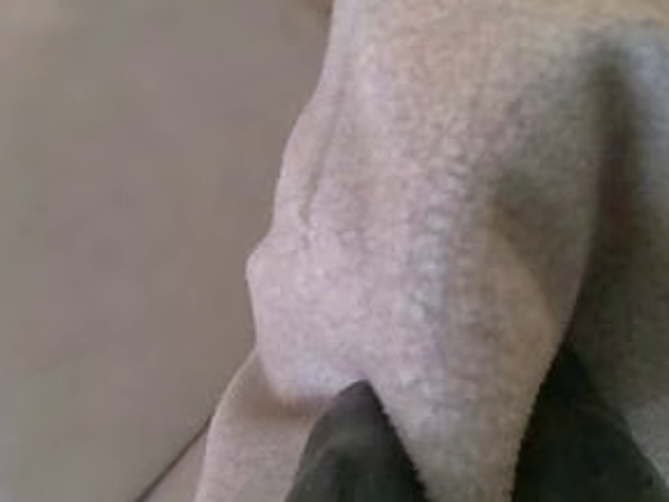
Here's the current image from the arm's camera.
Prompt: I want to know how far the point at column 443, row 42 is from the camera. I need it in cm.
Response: ~7.6 cm

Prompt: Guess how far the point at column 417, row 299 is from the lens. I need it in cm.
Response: ~6.9 cm

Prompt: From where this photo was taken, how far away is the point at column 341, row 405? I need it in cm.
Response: ~7.4 cm

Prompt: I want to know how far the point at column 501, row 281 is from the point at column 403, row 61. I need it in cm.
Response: ~2.1 cm

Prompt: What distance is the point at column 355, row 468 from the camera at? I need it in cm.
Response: ~6.5 cm

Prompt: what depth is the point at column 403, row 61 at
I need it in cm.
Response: ~7.8 cm

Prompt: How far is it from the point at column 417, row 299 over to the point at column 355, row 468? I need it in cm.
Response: ~1.3 cm

